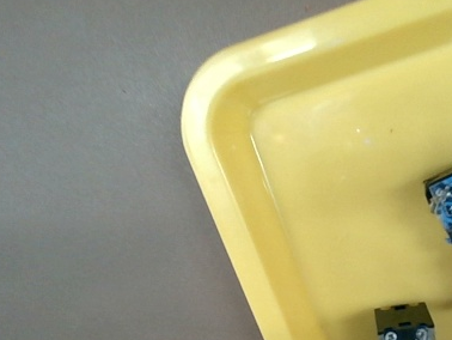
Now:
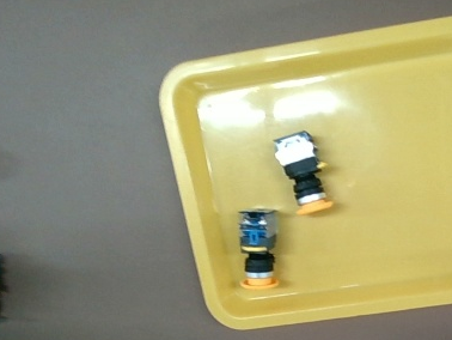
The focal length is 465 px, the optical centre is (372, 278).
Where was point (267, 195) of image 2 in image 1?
[409, 278]
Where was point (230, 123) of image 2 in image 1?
[323, 157]
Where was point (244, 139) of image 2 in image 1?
[354, 182]
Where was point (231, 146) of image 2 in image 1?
[330, 199]
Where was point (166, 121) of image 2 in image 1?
[207, 178]
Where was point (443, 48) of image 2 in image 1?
out of view
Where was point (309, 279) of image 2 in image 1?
out of view
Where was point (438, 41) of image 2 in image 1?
out of view
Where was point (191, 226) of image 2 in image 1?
out of view
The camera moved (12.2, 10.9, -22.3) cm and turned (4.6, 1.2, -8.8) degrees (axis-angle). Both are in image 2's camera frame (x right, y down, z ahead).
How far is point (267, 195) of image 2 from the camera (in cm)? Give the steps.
Match in image 1: (409, 278)
Lens distortion: small
With the camera's turn undone = (409, 278) rotated by (-4.6, -1.2, 8.8) degrees = (396, 320)
Parallax in x = 396 − 267 = 129 px
Pixels from centre = 396 − 372 = 24 px
Depth = (focal length × move right − pixels from centre × move ahead) / parallax = (465 × 12.2 − 24 × (-22.3)) / 129 = (5673 − (-535.2)) / 129 = 6208.2 / 129 = 48.1 cm
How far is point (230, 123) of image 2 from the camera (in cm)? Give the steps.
Match in image 1: (323, 157)
Lens distortion: small
With the camera's turn undone = (323, 157) rotated by (-4.6, -1.2, 8.8) degrees = (330, 189)
Parallax in x = 330 − 230 = 100 px
Pixels from centre = 330 − 372 = -42 px
Depth = (focal length × move right − pixels from centre × move ahead) / parallax = (465 × 12.2 − (-42) × (-22.3)) / 100 = (5673 − 936.6) / 100 = 4736.4 / 100 = 47.4 cm
